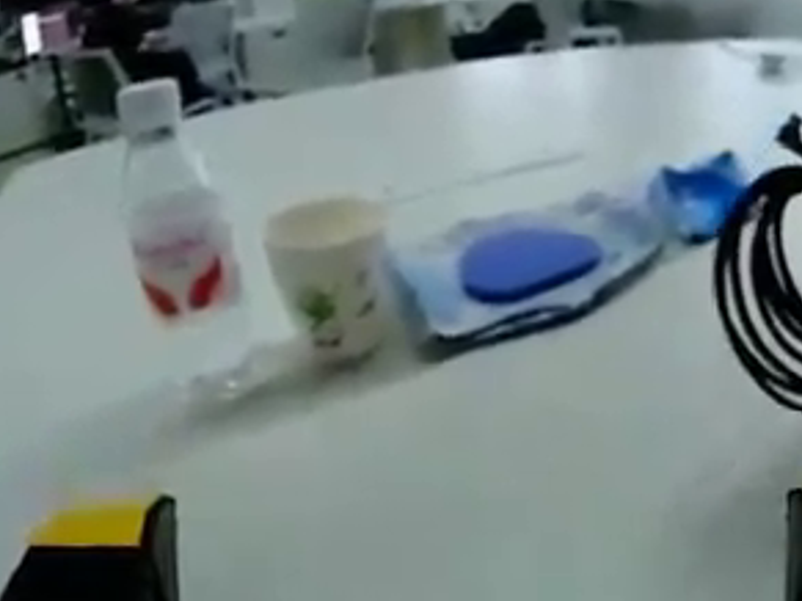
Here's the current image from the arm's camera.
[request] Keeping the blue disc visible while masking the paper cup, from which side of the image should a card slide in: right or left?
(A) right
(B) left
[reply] B
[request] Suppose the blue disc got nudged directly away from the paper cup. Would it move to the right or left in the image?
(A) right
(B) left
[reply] A
